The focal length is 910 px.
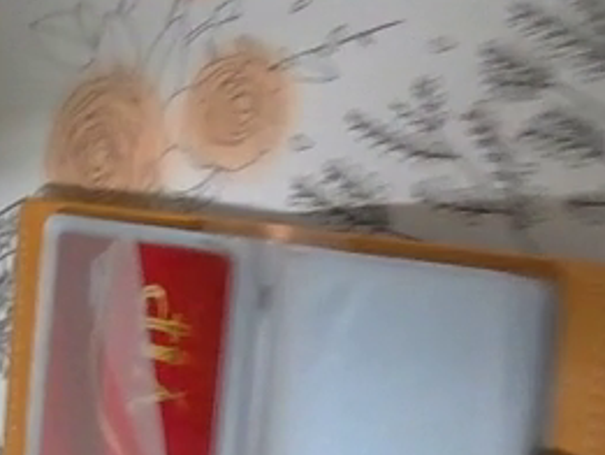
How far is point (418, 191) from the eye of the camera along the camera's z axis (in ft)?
0.589

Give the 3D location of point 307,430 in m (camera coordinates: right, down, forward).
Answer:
(0.001, 0.040, 0.178)

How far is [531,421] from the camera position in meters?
0.145

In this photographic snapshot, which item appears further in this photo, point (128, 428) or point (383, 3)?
point (128, 428)

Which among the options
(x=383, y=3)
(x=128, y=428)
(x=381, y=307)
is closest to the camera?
(x=381, y=307)

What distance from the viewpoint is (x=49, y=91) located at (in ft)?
0.793

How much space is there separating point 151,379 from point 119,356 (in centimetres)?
1.1

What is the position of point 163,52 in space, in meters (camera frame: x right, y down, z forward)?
(-0.032, -0.041, 0.219)

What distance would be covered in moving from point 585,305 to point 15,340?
15.1 centimetres

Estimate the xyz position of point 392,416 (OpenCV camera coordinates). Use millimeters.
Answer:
(16, 34, 161)

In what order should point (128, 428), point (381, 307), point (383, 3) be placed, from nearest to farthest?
point (381, 307)
point (383, 3)
point (128, 428)

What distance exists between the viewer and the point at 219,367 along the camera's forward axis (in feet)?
0.634

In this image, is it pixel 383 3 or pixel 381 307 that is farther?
pixel 383 3

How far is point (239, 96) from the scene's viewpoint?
20.6 cm

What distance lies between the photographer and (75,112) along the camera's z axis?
0.774ft

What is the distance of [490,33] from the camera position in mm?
172

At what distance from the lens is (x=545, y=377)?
0.476ft

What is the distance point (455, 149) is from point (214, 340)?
6.5cm

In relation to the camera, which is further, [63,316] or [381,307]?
[63,316]

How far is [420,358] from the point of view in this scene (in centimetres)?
15.6

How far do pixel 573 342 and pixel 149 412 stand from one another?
101 mm

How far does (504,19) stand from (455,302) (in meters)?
0.057
